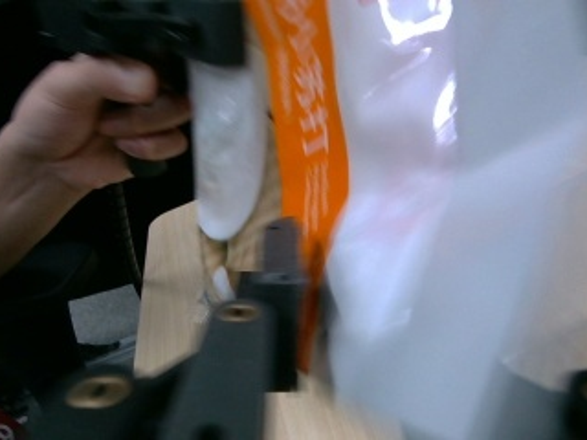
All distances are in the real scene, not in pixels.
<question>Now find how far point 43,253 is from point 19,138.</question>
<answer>20.7 cm</answer>
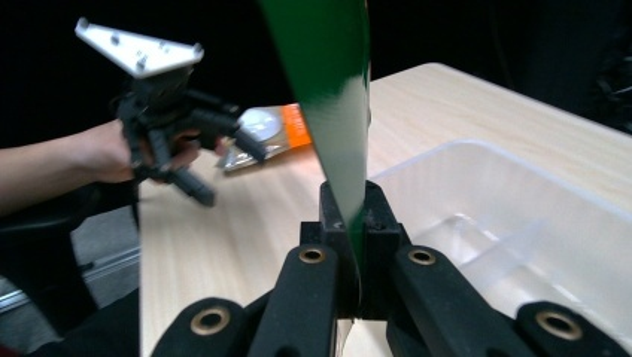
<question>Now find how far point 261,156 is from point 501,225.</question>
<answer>23.9 cm</answer>
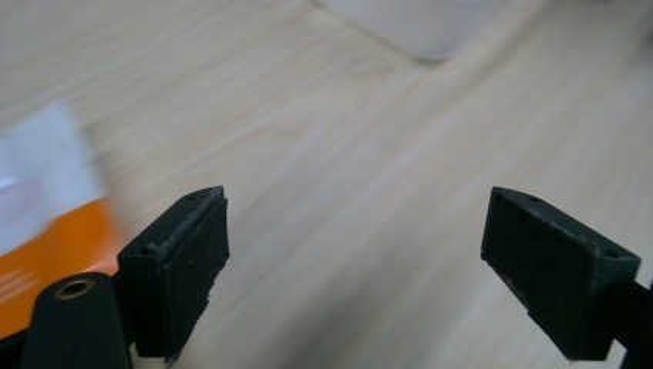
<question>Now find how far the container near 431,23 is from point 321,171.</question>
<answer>15.0 cm</answer>
